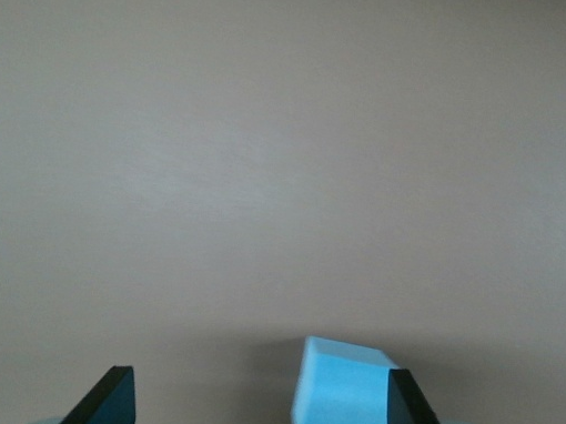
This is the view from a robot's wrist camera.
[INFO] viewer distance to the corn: no corn in this image
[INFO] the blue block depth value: 0.294 m
